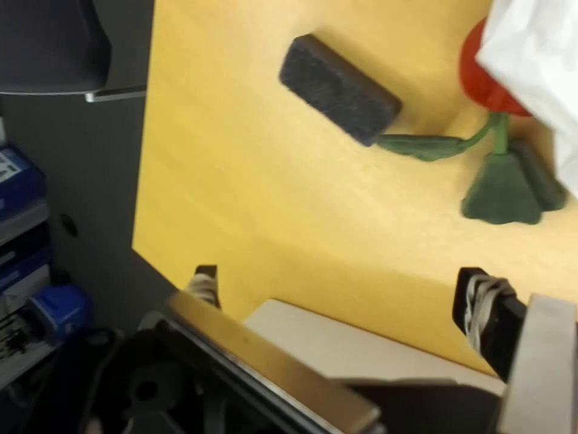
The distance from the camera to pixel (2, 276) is 378 centimetres.
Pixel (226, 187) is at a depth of 66 centimetres.
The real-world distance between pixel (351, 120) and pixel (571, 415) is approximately 39 centimetres.
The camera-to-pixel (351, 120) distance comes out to 45 centimetres.
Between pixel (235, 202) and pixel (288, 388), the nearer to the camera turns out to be pixel (288, 388).
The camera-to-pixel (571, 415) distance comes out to 8 centimetres.
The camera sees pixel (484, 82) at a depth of 36 centimetres.
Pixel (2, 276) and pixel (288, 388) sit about 453 centimetres from each other.
